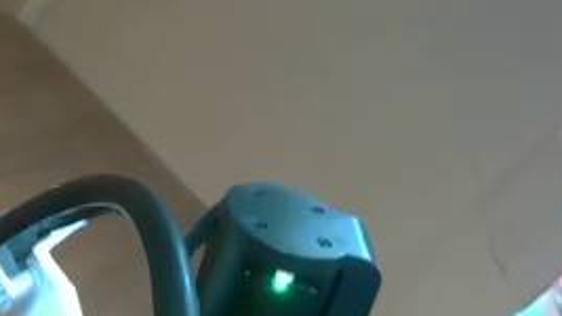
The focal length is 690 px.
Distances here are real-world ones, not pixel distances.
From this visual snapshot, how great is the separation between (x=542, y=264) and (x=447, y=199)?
0.457ft

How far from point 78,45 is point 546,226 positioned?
678 mm

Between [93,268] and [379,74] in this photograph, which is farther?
[379,74]

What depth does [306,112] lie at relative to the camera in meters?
0.931

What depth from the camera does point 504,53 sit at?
34.27 inches

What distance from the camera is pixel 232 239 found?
271mm

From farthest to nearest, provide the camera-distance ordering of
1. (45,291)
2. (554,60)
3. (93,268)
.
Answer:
(554,60) → (93,268) → (45,291)

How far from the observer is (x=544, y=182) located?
0.893 metres

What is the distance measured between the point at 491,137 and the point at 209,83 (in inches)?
14.66

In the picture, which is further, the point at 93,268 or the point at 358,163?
the point at 358,163

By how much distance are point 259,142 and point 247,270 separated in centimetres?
68.5

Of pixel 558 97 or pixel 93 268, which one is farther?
pixel 558 97

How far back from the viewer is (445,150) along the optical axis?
0.906 meters

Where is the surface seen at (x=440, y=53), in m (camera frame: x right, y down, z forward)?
(0.196, -0.131, 0.884)

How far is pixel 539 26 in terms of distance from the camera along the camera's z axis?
856 mm

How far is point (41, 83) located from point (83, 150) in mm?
127

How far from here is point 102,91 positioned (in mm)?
985

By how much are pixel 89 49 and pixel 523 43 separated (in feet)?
1.910

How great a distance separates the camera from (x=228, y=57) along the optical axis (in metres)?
0.938

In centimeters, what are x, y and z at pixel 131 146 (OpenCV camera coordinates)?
(-21.1, -1.6, 94.1)

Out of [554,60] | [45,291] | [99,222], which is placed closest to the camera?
[45,291]

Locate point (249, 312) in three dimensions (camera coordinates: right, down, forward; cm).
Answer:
(-1.3, 6.1, 27.5)

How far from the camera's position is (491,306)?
937 mm
